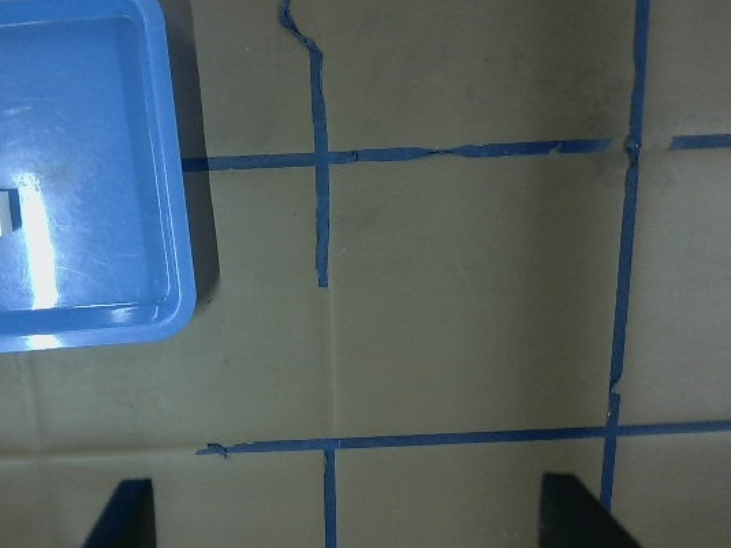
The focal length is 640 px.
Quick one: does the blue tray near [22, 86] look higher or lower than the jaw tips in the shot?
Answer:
Higher
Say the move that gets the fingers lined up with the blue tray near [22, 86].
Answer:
Left 21.4 centimetres, up 15.1 centimetres
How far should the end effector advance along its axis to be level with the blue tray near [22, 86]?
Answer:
32.4 centimetres
